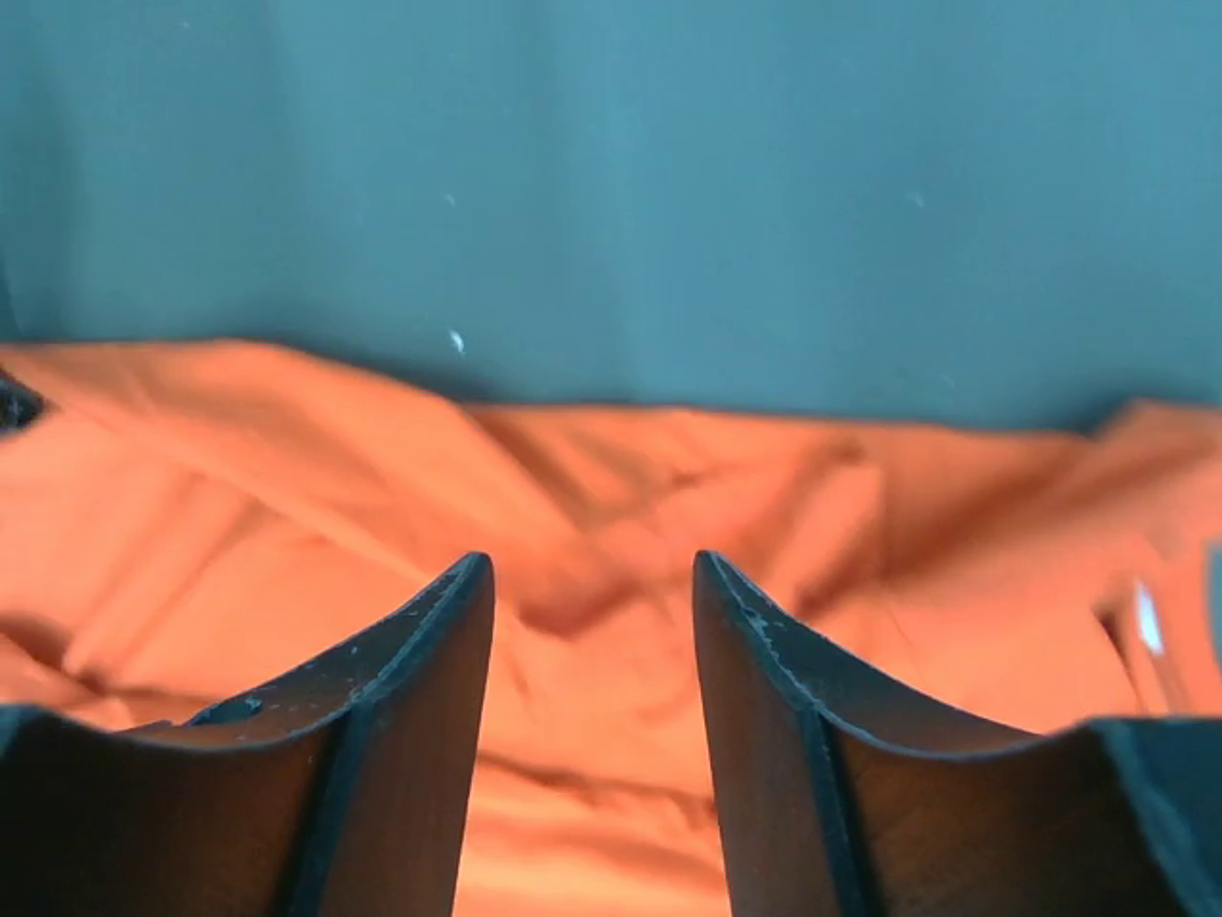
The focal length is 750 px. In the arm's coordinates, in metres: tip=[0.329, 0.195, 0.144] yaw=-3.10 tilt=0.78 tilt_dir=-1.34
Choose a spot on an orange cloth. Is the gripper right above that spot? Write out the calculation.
Orange cloth: pixel (222, 507)
Spot straight below the gripper: (657, 485)
Gap right in the picture ~ -0.177 m
Gap up in the picture ~ -0.015 m
Picture right, in the arm's axes = (cos(yaw), sin(yaw)) = (cos(-3.10), sin(-3.10)) = (-0.999, -0.042)
Picture up, in the arm's axes = (-sin(yaw), cos(yaw)) = (0.042, -0.999)
Move = gap right * picture right + gap up * picture up = -0.177 * (-0.999, -0.042) + (-0.015) * (0.042, -0.999) = (0.176, 0.022) m
Goal = tip + move = (0.329, 0.195) + (0.176, 0.022) = (0.505, 0.217) m
Length of the move = sqrt(0.176**2 + 0.022**2) = 0.177 m
Lined up (within 0.02 m)? 0.177 >= 0.02, so no
